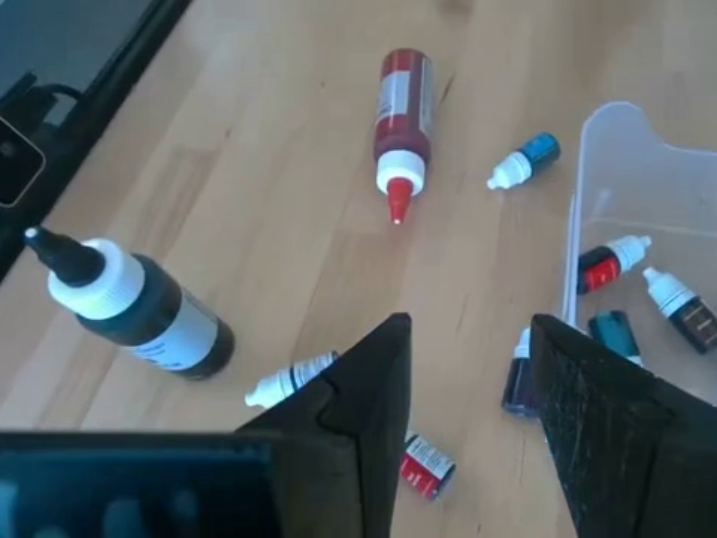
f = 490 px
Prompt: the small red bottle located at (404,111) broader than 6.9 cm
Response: Nope

